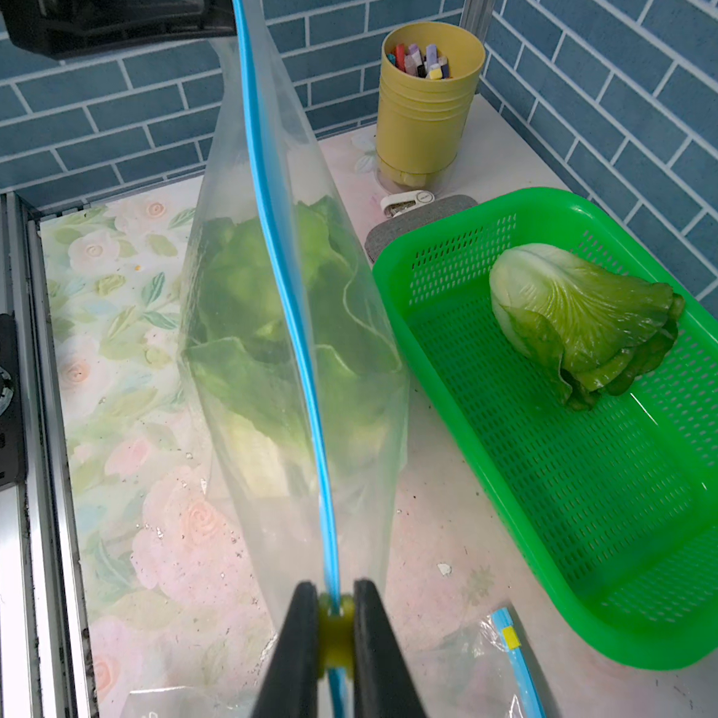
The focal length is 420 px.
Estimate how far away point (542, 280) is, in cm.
41.0
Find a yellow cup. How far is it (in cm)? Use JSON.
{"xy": [424, 106], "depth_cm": 46.4}
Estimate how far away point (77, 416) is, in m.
0.441
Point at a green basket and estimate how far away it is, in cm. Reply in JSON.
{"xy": [678, 501], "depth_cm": 39.9}
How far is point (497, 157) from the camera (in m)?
0.631
